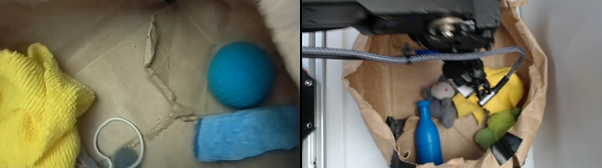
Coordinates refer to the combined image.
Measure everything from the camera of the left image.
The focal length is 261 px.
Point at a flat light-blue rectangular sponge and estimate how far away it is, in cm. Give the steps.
Location: (248, 132)
Endpoints: (243, 110), (251, 157)
Size in pixels = √((251 − 243)² + (157 − 110)²) = 48 px
True size ≈ 2.8 cm
Distance = focal length × true size ÷ size in pixels = 261 × 2.8 ÷ 48 = 15.2 cm
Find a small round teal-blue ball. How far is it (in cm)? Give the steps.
Location: (239, 74)
Endpoints: (207, 75), (274, 75)
Size in pixels = 274 − 207 = 67 px
True size ≈ 4.0 cm
Distance = focal length × true size ÷ size in pixels = 261 × 4.0 ÷ 67 = 15.6 cm
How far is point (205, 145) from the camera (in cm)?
14.9
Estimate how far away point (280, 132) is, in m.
0.155
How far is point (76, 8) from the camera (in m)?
0.167
